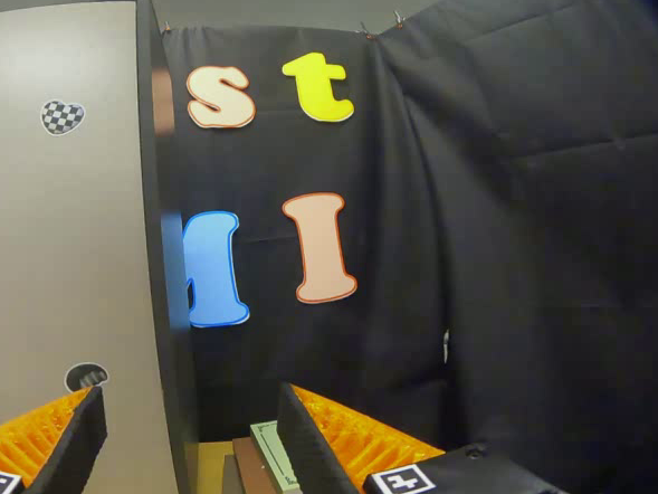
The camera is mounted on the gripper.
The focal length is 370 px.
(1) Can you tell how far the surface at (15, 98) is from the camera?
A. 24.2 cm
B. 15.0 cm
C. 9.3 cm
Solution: A
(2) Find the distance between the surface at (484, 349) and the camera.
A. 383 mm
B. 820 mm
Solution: B
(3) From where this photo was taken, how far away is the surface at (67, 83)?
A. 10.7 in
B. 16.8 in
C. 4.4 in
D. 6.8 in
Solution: A
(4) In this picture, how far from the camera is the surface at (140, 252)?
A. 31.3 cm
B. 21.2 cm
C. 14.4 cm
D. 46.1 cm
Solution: A
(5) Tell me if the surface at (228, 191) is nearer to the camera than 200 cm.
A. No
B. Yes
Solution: B
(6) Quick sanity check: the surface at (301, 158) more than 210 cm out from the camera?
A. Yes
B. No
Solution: B
